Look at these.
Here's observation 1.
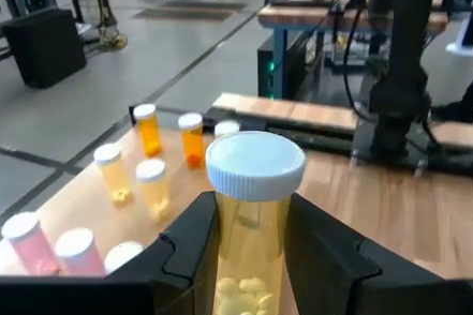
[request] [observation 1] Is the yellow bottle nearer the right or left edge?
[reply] left
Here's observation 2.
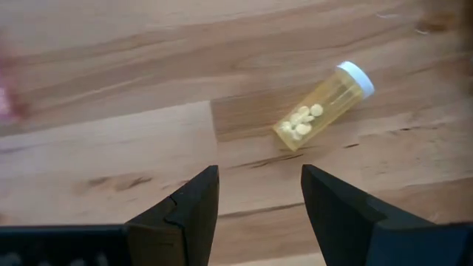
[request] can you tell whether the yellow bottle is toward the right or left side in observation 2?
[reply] right
